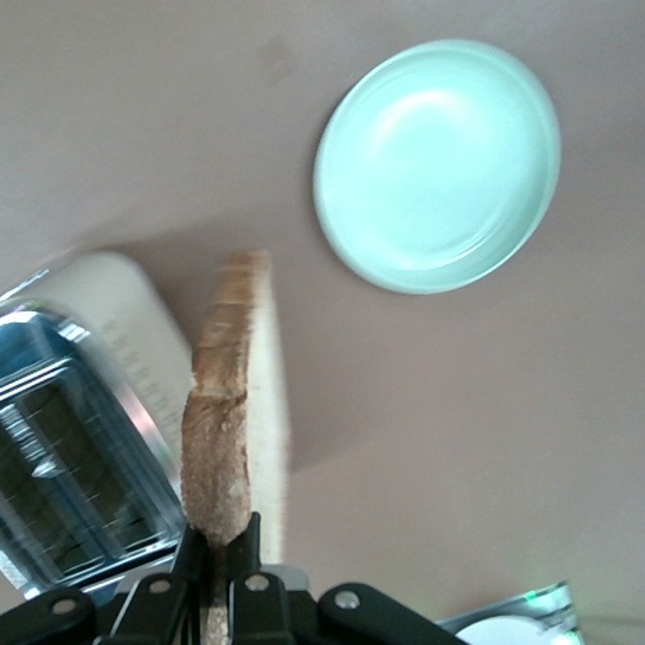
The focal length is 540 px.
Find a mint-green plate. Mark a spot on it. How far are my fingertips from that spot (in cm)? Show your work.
Where the fingertips would meet: pixel (223, 543), depth ≈ 16.4 cm
Mint-green plate: pixel (437, 166), depth ≈ 46.0 cm
Forward = object depth - fingertip depth = 46.0 - 16.4 = 29.6 cm
Right of the fingertips ≈ 16.4 cm
Down from the fingertips ≈ -21.1 cm
Distance = √(forward² + right² + down²) = √(29.6² + 16.4² + (-21.1)²) = 39.9 cm
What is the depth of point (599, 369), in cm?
53.4
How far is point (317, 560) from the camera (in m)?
0.61
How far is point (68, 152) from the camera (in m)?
0.46
